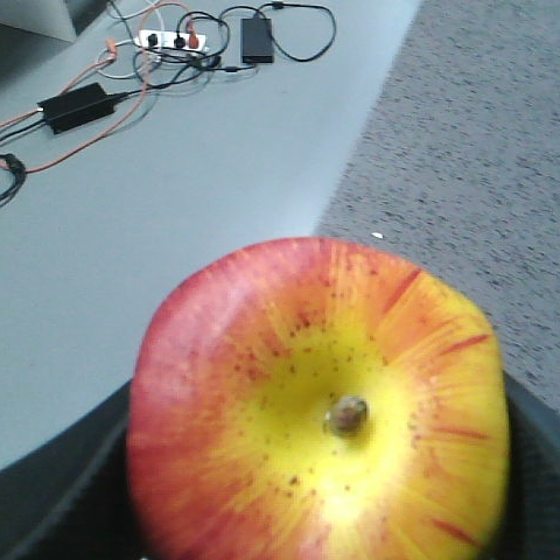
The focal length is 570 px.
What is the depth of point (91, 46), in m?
1.79
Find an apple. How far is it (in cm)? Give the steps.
Position in the image: (320, 414)
Endpoints: (131, 398), (504, 398)
Size in the image = 504 - 131 = 373 px
Real size: about 5.9 cm
Distance = focal length * real size / size in the image = 570 * 5.9 / 373 = 9.0 cm
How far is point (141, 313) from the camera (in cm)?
124.8
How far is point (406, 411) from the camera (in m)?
0.09
